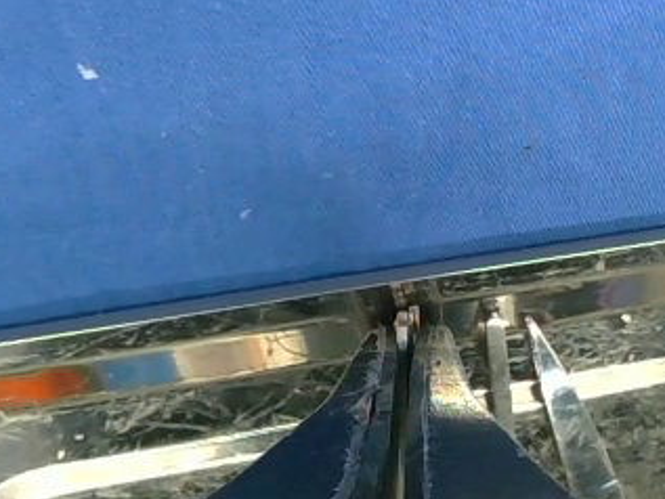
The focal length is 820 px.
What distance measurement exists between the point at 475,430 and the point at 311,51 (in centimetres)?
6.0

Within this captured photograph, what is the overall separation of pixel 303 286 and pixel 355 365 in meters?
0.023

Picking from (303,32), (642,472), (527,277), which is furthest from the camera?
(642,472)

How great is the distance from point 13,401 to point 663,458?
128mm

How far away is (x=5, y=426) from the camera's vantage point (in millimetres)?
155

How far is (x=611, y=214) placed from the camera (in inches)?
5.39

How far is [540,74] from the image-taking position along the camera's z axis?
124mm

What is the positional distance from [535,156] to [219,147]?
0.050 metres

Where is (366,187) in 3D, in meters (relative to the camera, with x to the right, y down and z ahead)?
(0.006, -0.010, 0.132)

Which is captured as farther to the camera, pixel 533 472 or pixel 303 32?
pixel 303 32

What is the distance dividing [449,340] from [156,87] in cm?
6.0

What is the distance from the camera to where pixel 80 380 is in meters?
0.149

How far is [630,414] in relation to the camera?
164mm

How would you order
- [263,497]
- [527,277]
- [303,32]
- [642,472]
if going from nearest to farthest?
[263,497] < [303,32] < [527,277] < [642,472]

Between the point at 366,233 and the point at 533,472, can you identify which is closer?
the point at 533,472

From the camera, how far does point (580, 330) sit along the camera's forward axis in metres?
0.154

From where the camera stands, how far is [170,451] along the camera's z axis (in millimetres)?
160

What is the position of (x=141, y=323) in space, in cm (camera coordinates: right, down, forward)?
(-3.1, 1.2, 14.0)

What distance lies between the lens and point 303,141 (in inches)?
5.02

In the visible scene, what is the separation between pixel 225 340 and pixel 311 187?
33 mm

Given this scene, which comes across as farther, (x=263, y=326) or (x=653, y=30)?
(x=263, y=326)

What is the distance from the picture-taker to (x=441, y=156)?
13.0 cm

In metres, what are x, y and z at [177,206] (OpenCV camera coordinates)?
(-0.024, -0.007, 0.132)
